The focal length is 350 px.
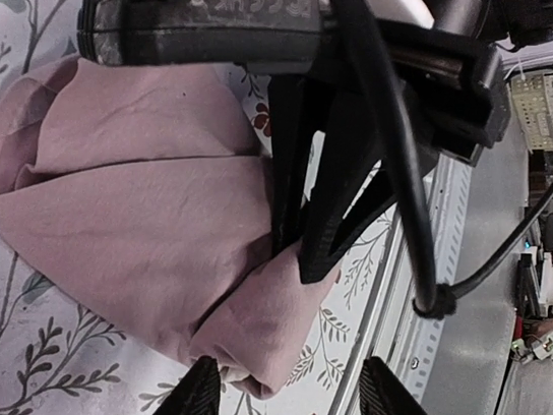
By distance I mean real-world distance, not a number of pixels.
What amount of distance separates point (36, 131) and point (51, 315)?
63mm

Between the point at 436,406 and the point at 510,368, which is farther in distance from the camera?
the point at 510,368

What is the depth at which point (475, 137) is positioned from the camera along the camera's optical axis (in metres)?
0.11

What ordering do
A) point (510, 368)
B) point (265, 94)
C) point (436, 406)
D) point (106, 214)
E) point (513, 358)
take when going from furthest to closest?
1. point (510, 368)
2. point (513, 358)
3. point (436, 406)
4. point (265, 94)
5. point (106, 214)

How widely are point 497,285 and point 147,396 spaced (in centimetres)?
49.9

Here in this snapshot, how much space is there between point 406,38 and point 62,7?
12.4 cm

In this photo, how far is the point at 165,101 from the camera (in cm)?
11.6

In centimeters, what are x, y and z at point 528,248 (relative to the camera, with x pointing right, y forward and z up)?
(55.8, 62.9, -9.7)

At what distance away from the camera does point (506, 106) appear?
0.10 m

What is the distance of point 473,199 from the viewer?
13.91 inches

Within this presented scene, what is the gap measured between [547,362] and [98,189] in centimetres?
105.3

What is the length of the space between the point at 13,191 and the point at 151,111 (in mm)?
55

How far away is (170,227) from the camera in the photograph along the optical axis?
12.3cm

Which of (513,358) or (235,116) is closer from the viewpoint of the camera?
(235,116)

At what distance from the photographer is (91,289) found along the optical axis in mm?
107

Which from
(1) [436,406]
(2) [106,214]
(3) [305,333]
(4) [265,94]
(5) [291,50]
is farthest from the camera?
(1) [436,406]

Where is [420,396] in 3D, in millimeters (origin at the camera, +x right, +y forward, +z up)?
(127, 262, -171)

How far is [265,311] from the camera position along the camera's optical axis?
12.6 cm

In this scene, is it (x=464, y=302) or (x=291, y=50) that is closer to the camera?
(x=291, y=50)

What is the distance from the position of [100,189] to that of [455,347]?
1.185 feet

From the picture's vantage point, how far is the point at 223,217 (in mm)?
133

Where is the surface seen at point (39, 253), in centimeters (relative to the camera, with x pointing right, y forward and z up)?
(-7.8, 9.6, -1.6)

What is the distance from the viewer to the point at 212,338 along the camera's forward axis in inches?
4.76
